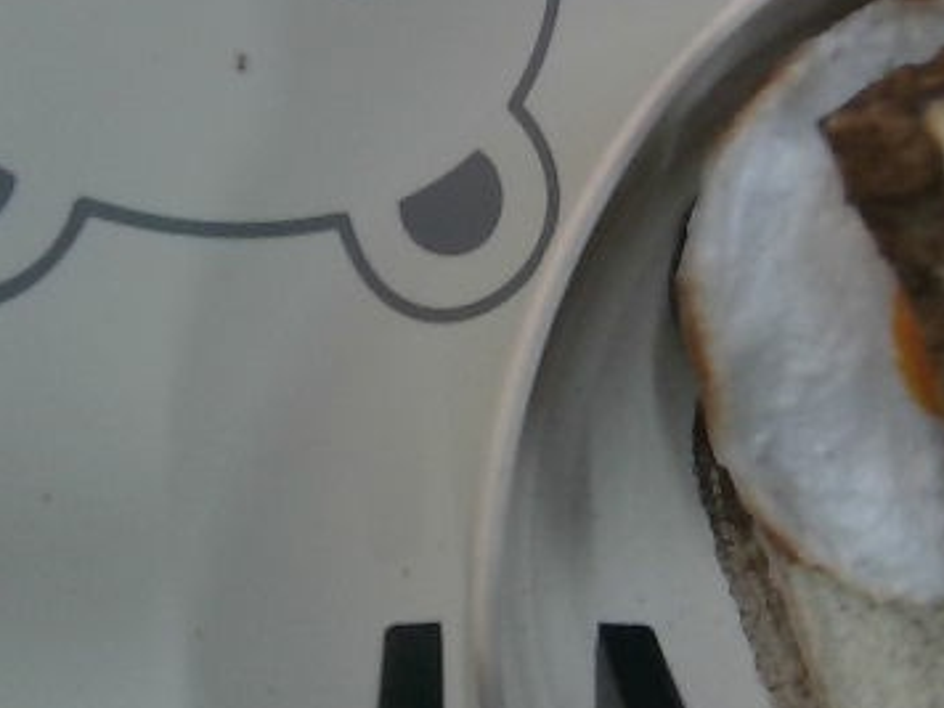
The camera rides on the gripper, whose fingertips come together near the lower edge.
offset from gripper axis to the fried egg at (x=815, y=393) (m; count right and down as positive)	+0.047, -0.035
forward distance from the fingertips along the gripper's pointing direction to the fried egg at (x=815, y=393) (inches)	1.1
